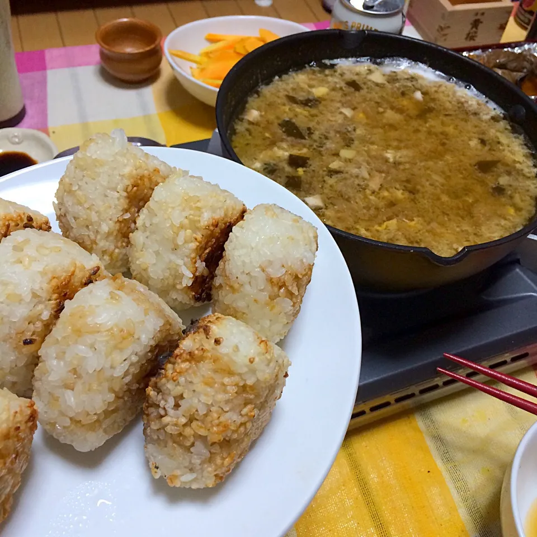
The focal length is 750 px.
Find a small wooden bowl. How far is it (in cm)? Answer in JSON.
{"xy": [130, 48], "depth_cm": 65.3}
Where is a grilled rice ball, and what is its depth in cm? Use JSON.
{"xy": [102, 361], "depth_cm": 37.5}
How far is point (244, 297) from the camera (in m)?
0.404
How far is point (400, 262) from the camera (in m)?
0.450
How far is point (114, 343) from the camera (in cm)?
37.7
